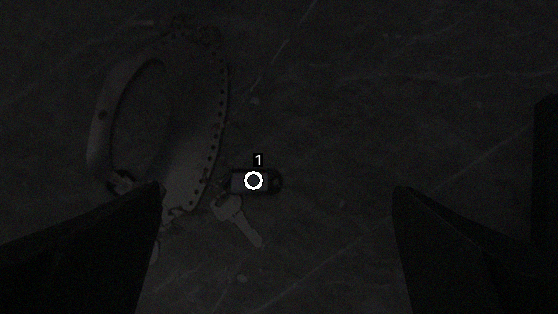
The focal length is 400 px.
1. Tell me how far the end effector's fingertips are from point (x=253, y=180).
6.7 in
